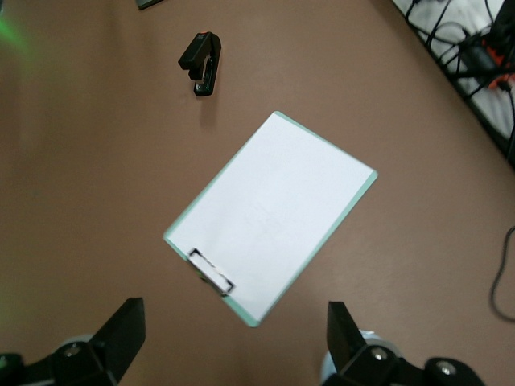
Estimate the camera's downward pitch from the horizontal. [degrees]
roughly 66 deg
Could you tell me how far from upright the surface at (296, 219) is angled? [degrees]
roughly 90 deg
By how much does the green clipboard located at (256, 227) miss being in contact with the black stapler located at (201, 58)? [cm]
roughly 13.5cm
